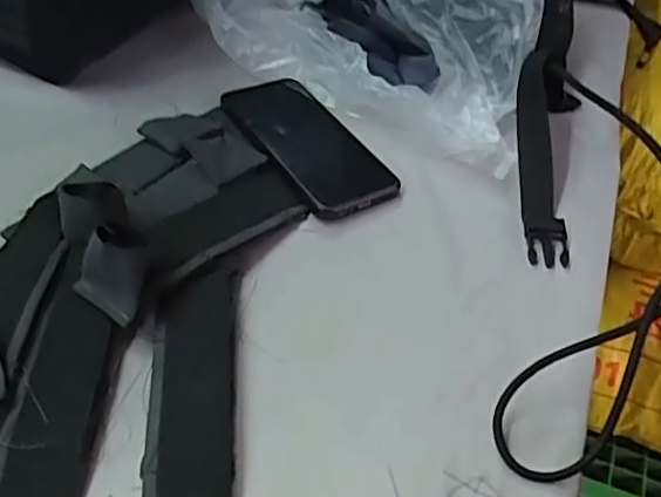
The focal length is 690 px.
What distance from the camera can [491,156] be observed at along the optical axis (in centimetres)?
54.0

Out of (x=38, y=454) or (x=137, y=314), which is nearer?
(x=38, y=454)

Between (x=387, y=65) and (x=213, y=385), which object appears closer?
(x=213, y=385)

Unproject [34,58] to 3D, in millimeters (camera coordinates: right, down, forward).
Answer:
(-246, -159, 571)

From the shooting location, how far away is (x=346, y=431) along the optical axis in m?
0.394

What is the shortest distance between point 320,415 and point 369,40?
351mm

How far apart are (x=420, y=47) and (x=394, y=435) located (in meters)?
0.365

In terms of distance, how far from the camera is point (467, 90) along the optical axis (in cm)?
59.1

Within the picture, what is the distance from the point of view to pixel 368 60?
588mm

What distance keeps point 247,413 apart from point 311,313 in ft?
0.268

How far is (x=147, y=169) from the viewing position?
0.519 m

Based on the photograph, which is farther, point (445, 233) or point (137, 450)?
point (445, 233)

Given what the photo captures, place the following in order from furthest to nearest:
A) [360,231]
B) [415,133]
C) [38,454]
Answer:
1. [415,133]
2. [360,231]
3. [38,454]

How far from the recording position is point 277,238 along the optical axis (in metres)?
0.488

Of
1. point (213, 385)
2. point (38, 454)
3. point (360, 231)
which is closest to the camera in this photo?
point (38, 454)

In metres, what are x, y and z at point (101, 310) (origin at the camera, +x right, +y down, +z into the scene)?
(-0.135, 0.036, 0.404)

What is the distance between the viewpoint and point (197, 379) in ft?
1.310

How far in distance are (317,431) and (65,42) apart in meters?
0.382

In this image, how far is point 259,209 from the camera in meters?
0.497

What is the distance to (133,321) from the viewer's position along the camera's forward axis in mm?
402

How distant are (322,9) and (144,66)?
0.589 feet

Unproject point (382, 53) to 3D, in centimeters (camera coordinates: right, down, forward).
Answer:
(4.6, -17.3, 60.9)

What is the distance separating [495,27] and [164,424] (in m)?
0.419
